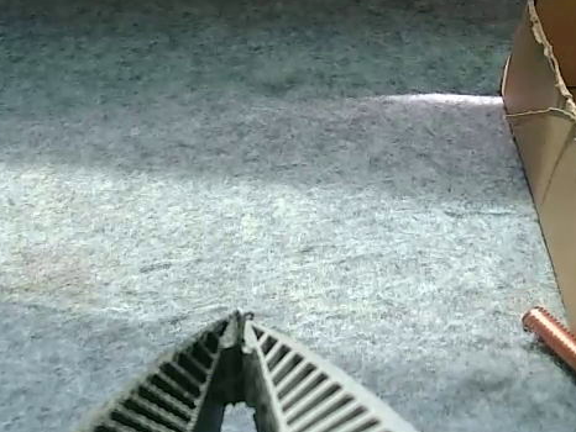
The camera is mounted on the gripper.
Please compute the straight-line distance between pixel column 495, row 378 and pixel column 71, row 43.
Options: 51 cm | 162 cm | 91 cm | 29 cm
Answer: 29 cm
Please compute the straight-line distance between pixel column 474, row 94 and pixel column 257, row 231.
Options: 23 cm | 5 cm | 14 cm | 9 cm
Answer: 14 cm
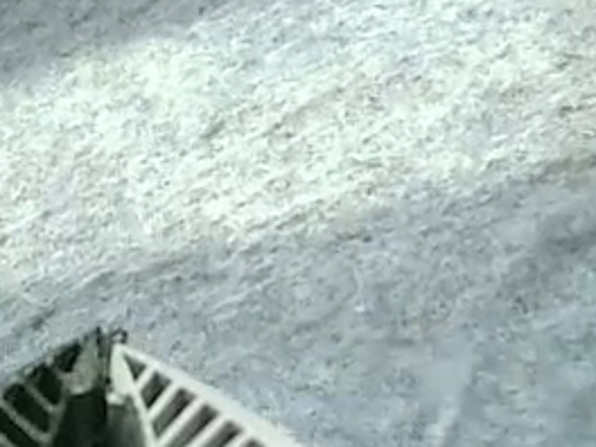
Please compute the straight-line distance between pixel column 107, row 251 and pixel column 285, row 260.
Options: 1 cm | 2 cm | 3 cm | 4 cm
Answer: 4 cm
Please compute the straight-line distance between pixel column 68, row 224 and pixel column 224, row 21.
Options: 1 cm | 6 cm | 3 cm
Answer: 6 cm
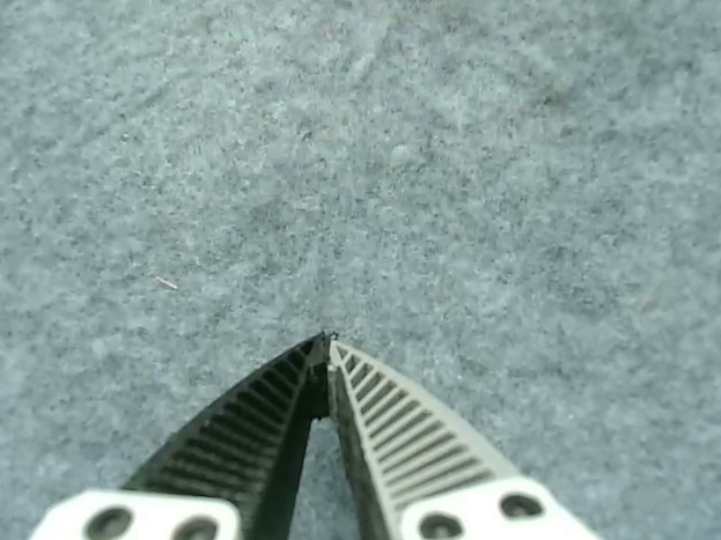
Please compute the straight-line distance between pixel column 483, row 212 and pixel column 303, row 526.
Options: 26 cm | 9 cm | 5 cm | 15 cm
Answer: 9 cm
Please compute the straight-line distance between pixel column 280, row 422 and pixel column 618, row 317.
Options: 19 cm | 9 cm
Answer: 9 cm
